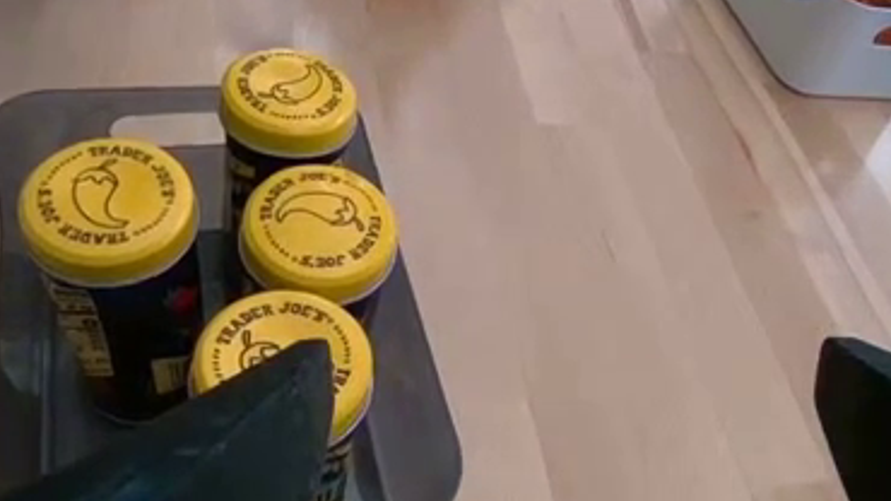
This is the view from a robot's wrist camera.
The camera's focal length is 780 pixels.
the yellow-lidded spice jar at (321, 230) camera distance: 9.8 inches
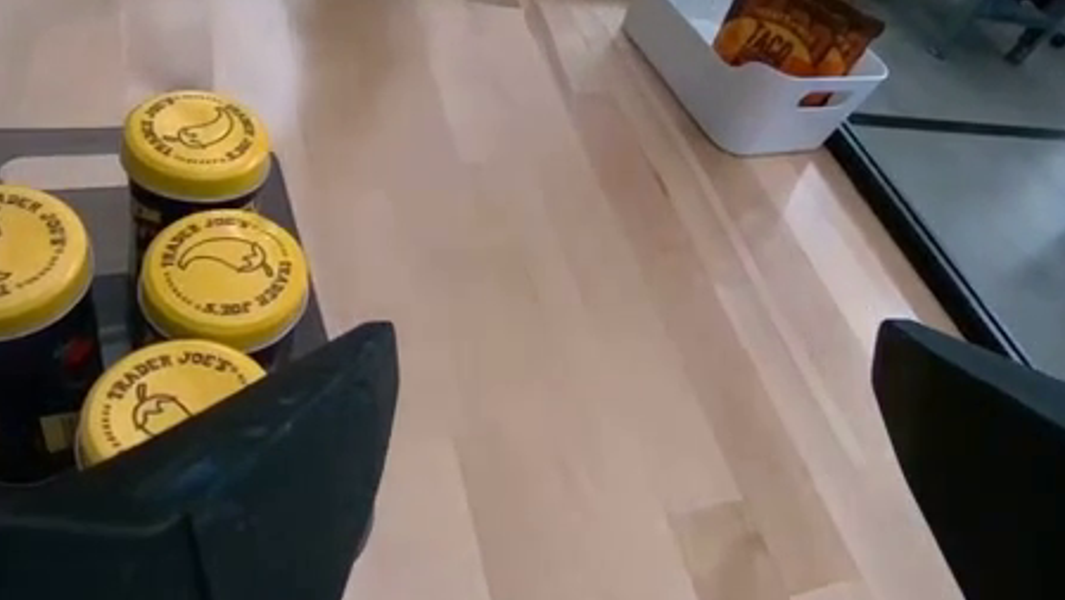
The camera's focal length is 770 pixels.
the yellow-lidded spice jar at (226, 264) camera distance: 9.5 inches
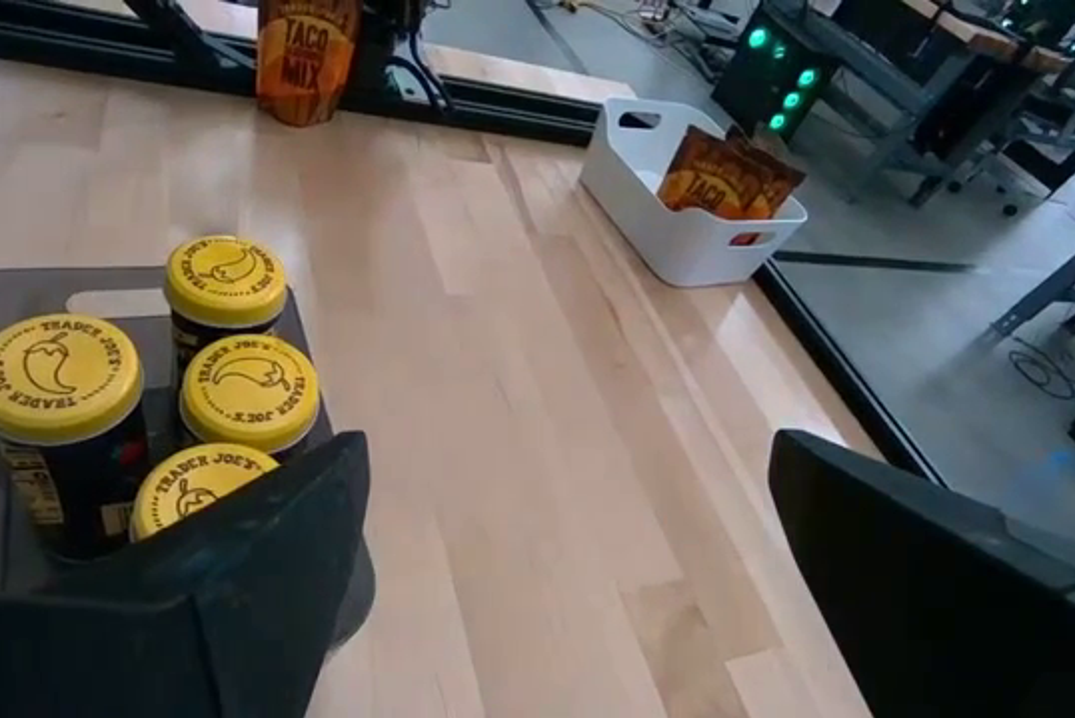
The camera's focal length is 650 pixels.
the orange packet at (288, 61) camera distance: 21.3 inches
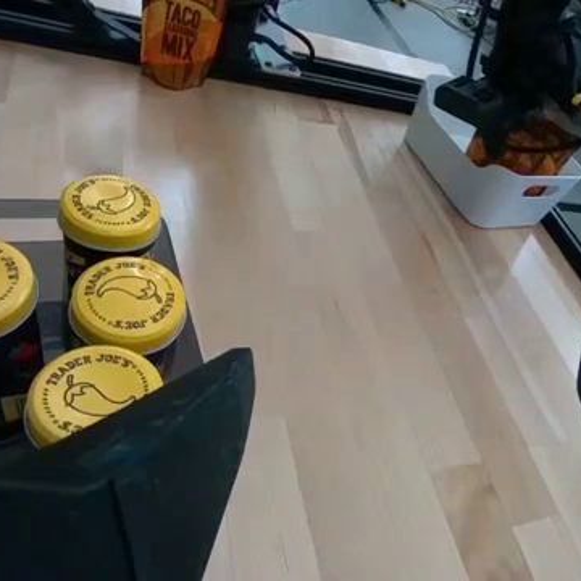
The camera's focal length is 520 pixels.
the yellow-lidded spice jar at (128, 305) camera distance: 9.3 inches
